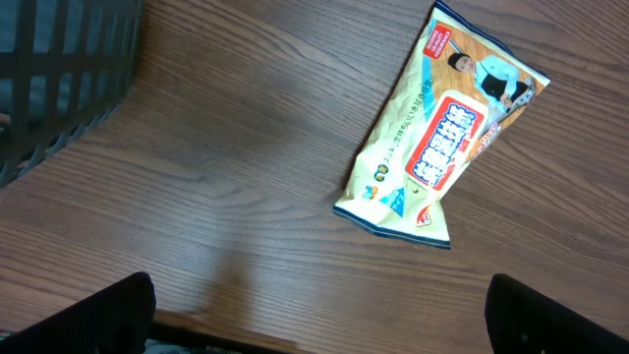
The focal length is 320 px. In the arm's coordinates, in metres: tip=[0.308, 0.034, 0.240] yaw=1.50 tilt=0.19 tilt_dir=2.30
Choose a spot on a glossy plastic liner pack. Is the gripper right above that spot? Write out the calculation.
Glossy plastic liner pack: at (466, 88)
Going straight down, the gripper lands at: (283, 134)
Offset right in the image ≈ 0.173 m
Offset up in the image ≈ 0.047 m
Image right, in the arm's axes = (cos(yaw), sin(yaw)) = (cos(1.50), sin(1.50)) = (0.071, 0.997)
Image up, in the arm's axes = (-sin(yaw), cos(yaw)) = (-0.997, 0.071)
Move = offset right * image right + offset up * image up = 0.173 * (0.071, 0.997) + 0.047 * (-0.997, 0.071) = (-0.035, 0.176) m
New position = tip + move = (0.308, 0.034) + (-0.035, 0.176) = (0.273, 0.210) m
Distance to move = sqrt((-0.035)^2 + 0.176^2) = 0.179 m
Lined up (within 0.02 m)? 0.179 >= 0.02, so no
